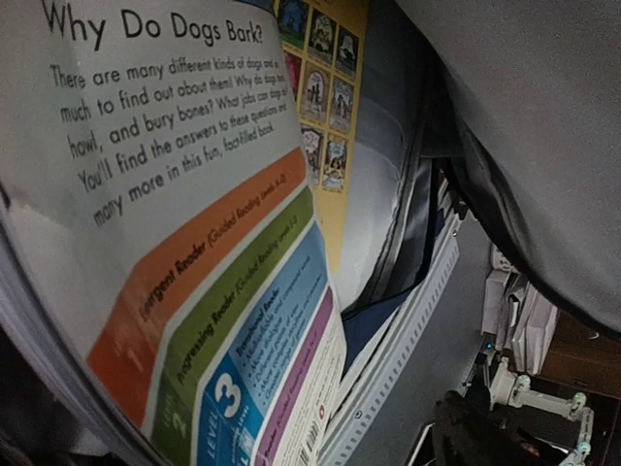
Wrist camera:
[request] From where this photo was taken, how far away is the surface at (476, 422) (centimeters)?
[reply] 7.2
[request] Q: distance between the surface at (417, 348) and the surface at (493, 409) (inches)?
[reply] 31.4
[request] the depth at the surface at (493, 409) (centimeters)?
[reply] 90.7
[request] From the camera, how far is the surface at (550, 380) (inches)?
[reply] 88.5
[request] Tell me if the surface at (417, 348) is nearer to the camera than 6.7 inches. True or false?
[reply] false
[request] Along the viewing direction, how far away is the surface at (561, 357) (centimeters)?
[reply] 210.0
